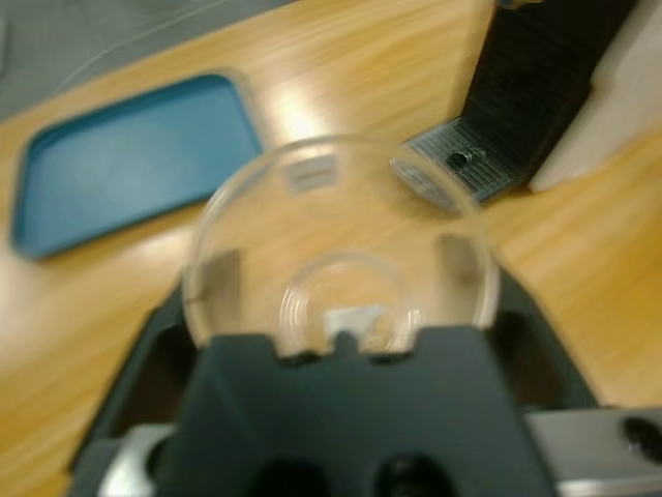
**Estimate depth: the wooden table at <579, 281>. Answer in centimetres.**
About 22.5 cm.

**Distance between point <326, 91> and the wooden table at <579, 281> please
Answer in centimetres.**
Close to 29.9 cm.

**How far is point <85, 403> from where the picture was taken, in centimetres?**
The depth is 20.8 cm.

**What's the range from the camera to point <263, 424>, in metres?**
Roughly 0.046 m from the viewpoint.

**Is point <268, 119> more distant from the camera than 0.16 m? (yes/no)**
yes

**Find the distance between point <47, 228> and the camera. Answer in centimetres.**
Close to 27.5 cm.

